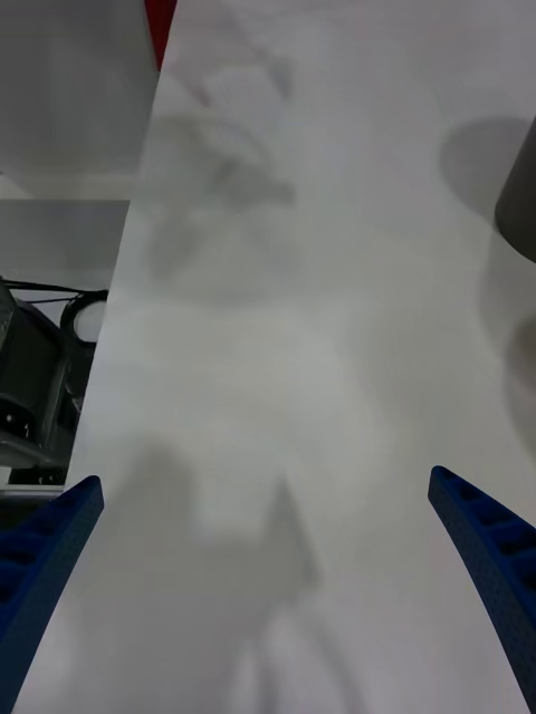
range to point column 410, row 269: 46.6 centimeters
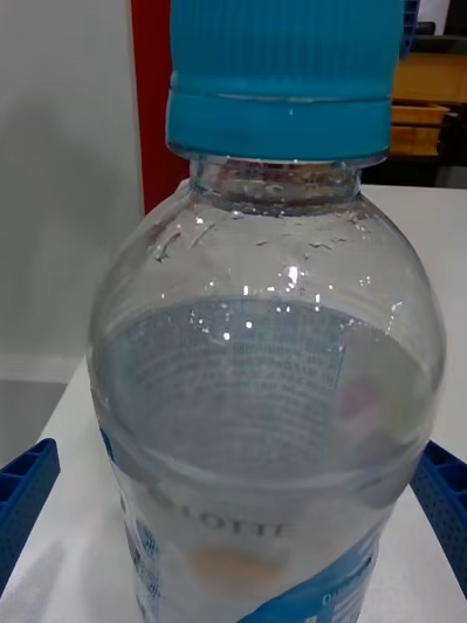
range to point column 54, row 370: 109.6 centimeters
